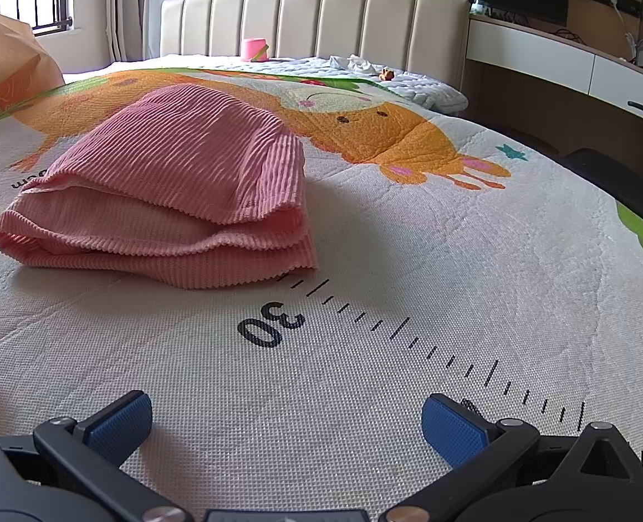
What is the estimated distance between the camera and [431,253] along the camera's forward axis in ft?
0.853

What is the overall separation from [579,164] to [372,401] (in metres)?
1.086

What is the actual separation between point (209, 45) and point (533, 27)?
4.572 feet

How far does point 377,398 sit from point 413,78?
4.099 feet

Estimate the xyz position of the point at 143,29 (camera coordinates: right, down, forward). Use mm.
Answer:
(-1090, -1530, 2191)

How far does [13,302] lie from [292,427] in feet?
0.563

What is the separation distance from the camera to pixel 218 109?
29.3 centimetres

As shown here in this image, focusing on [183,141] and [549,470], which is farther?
[183,141]

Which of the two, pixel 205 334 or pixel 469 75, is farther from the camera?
pixel 469 75

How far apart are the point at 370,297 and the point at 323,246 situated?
2.13 inches

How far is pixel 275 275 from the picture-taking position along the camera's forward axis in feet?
0.705

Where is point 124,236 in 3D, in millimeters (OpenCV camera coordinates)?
(-108, -15, 211)

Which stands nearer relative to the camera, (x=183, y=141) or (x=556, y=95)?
(x=183, y=141)

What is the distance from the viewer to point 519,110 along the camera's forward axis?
5.200 feet

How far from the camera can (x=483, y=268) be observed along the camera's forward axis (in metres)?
0.251

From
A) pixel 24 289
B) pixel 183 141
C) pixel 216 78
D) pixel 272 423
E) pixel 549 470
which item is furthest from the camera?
pixel 216 78

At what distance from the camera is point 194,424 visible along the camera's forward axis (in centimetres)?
14.1

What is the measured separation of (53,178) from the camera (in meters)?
0.213

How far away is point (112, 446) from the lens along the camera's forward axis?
94 mm

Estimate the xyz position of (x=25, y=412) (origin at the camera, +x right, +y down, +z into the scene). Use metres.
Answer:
(-0.122, 0.060, 0.131)

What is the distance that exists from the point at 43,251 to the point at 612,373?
0.335 meters

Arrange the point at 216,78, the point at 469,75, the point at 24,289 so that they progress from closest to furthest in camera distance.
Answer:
1. the point at 24,289
2. the point at 216,78
3. the point at 469,75

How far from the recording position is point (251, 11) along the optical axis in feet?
4.898
